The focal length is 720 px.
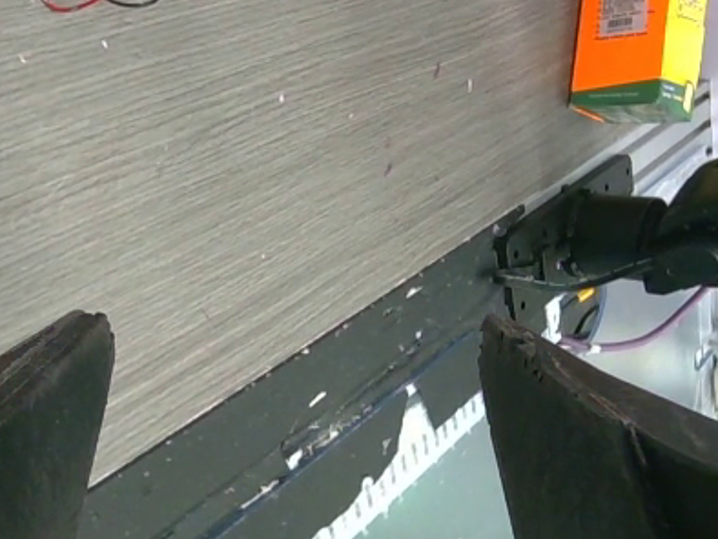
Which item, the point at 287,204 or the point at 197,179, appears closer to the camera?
the point at 197,179

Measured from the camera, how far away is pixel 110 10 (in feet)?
0.905

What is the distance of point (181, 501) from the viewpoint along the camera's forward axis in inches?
13.12

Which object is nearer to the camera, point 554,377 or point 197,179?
point 554,377

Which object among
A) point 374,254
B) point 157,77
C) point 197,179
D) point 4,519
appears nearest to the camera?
point 4,519

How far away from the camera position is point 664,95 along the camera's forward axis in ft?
1.681

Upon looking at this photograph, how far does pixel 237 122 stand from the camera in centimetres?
32.9

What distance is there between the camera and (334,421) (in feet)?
1.324

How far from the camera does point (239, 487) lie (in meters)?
0.359

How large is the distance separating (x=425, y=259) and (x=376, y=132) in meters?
0.090

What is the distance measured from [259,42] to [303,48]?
0.028 m

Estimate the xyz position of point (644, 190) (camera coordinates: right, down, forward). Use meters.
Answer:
(0.263, -0.074, 0.677)

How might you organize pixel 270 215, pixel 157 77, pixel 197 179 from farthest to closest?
pixel 270 215, pixel 197 179, pixel 157 77

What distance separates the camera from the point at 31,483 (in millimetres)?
102

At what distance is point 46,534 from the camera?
4.28 inches

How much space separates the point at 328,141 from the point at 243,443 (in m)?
0.161

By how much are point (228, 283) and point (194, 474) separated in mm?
92

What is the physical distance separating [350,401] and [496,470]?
179mm

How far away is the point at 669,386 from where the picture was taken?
76.8cm

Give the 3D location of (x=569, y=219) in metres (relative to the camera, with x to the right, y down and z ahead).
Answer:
(0.155, -0.038, 0.540)

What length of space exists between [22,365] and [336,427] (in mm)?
311

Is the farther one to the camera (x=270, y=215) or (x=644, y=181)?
(x=644, y=181)

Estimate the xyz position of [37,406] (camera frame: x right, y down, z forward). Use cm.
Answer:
(-4.8, 2.0, 10.4)
